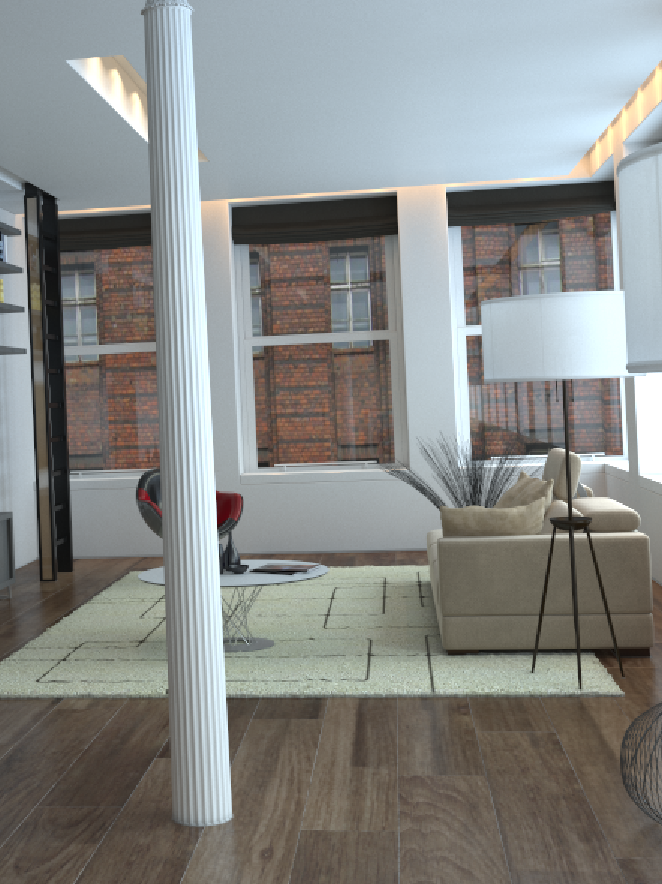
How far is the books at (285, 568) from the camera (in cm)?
707.4
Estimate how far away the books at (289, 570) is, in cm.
705.6
